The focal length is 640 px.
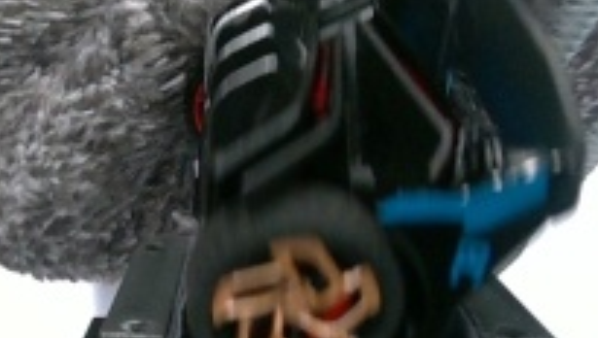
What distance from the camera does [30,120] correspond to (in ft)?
0.35

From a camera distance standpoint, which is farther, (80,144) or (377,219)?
(80,144)

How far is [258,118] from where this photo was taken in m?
0.07

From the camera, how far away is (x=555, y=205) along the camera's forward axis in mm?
67

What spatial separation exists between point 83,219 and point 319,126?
65 mm

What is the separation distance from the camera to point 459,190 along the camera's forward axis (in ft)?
0.23

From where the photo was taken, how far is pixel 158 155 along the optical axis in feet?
0.36

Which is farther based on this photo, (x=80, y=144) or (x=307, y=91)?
(x=80, y=144)

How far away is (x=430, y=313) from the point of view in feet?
0.24

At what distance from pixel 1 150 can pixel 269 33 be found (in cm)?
6.7

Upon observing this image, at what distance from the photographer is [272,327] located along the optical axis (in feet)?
0.23

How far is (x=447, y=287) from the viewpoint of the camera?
2.85 inches

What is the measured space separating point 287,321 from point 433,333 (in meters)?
0.02

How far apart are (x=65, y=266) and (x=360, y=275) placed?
2.90 inches

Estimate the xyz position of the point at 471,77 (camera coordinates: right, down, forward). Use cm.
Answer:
(1.7, -0.9, 6.7)

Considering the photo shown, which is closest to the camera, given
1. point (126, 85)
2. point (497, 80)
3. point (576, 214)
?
point (497, 80)

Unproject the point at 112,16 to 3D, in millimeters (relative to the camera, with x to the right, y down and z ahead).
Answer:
(-30, -24, 102)

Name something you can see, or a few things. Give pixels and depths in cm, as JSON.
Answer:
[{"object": "black toy", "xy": [377, 132], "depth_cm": 6.8}, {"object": "cloth", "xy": [42, 71], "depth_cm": 10.8}]
